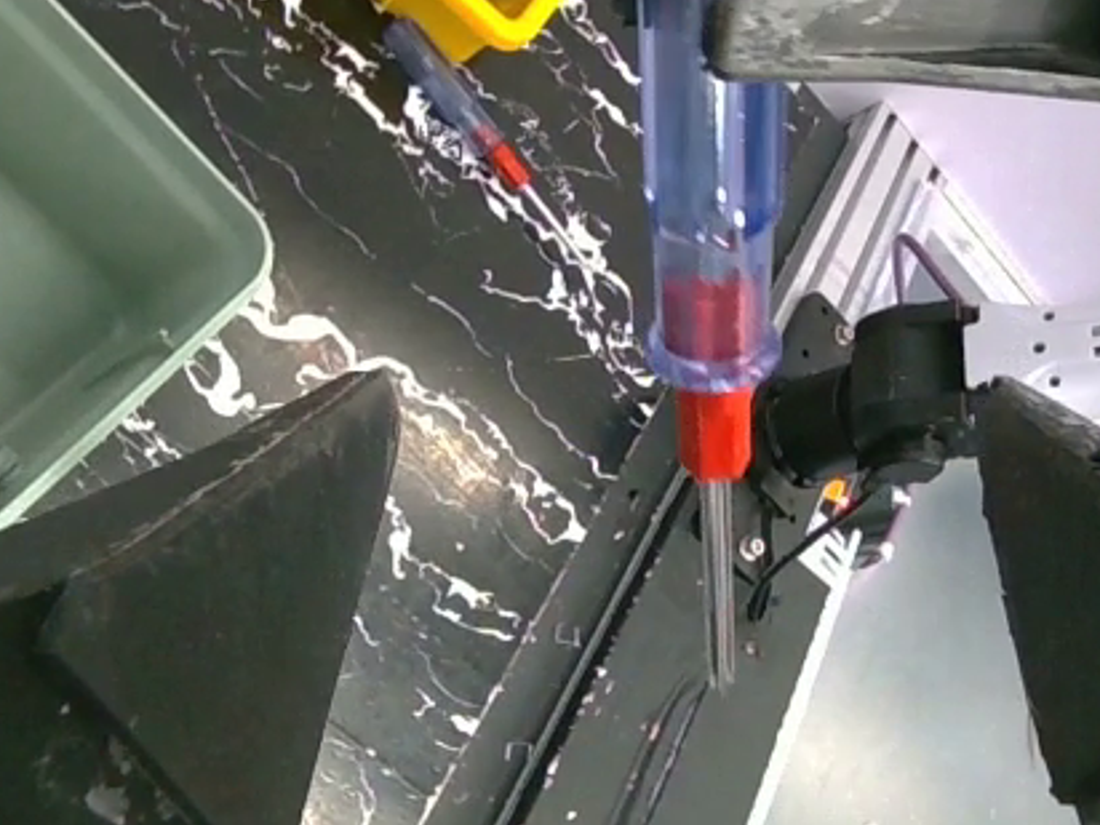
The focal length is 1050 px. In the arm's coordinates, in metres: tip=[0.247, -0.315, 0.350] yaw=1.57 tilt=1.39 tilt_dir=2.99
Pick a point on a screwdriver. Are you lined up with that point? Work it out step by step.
Screwdriver: pixel (708, 97)
Going straight down, the gripper lands at: (95, 628)
Gap right in the image ≈ -0.009 m (measured in the arm's xy plane; from this camera angle, the point appears right of the landing spot)
Gap up in the image ≈ 0.040 m
Image right, in the arm's axes = (cos(yaw), sin(yaw)) = (cos(1.57), sin(1.57)) = (0.001, 1.000)
Image up, in the arm's axes = (-sin(yaw), cos(yaw)) = (-1.000, 0.001)
Move = gap right × image right + gap up × image up = -0.009 × (0.001, 1.000) + 0.040 × (-1.000, 0.001) = (-0.040, -0.009) m
Goal = tip + move = (0.247, -0.315) + (-0.040, -0.009) = (0.207, -0.324) m
Length of the move = √((-0.040)² + (-0.009)²) = 0.041 m
Lined up (within 0.02 m)? 0.041 ≥ 0.02, so no
